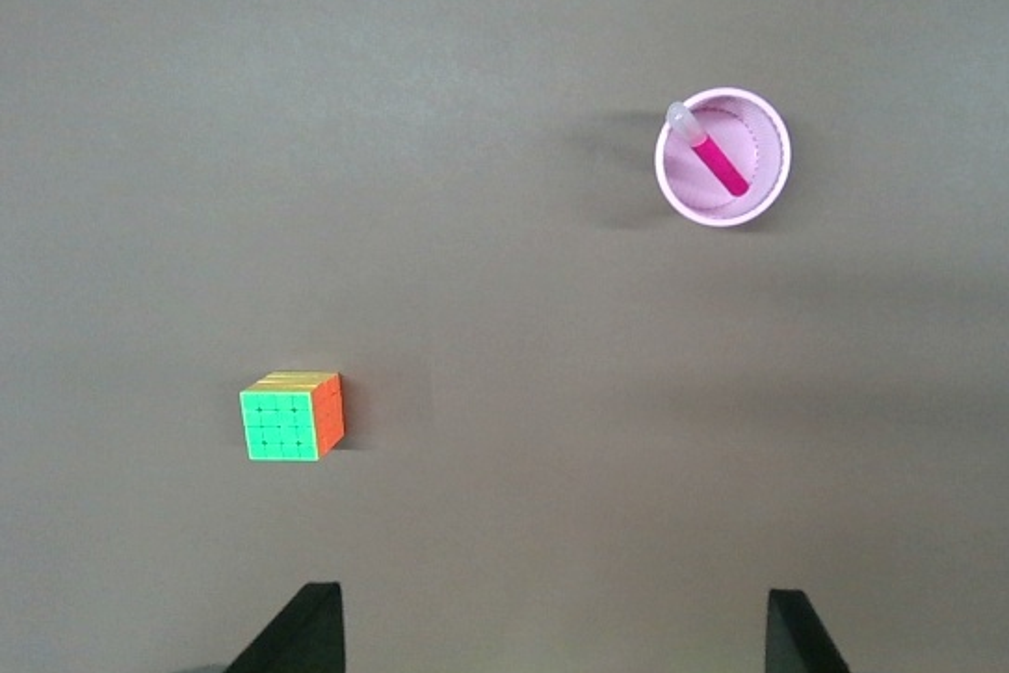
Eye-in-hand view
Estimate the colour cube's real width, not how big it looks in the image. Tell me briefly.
Probably around 77 mm.
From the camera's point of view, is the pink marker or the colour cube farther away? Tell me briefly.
The colour cube is farther.
